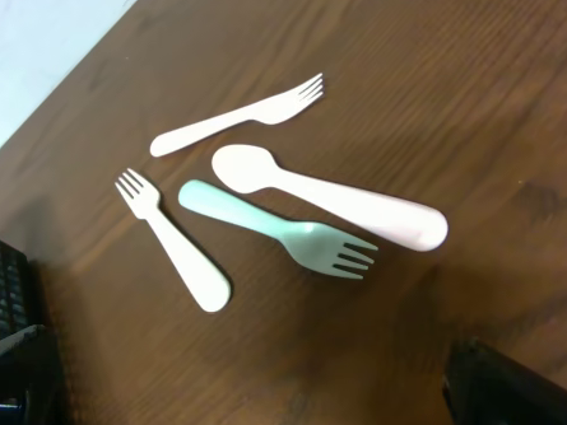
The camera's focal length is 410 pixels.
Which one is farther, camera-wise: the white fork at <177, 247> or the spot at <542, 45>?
the white fork at <177, 247>
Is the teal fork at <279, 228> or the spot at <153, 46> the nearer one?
the teal fork at <279, 228>
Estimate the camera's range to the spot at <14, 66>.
50.6 cm
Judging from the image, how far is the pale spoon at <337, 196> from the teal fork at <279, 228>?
3.8 cm
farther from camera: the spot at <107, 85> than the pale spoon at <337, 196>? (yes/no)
yes
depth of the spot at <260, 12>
36.9 cm
